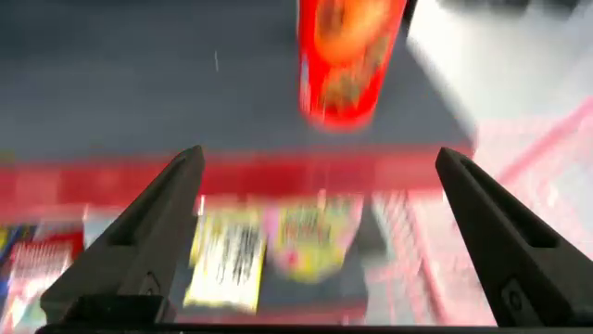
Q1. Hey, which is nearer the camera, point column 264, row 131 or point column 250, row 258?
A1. Closer: point column 264, row 131

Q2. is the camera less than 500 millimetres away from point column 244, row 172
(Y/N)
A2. Y

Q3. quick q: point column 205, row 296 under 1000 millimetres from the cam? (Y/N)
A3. Y

